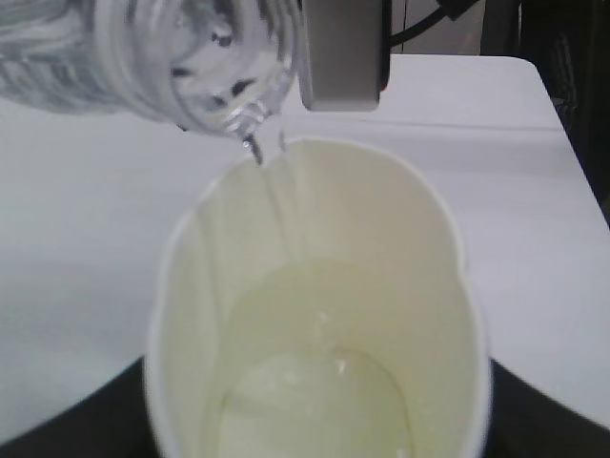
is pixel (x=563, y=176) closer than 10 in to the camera no
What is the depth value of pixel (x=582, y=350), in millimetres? Depth: 220 mm.
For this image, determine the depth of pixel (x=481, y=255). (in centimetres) It's roughly 27.2 cm from the lens.
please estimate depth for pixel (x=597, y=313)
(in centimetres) That's 23.7 cm.
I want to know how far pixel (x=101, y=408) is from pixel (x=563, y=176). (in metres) It's about 0.336 m.
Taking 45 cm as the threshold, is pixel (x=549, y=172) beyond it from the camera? no
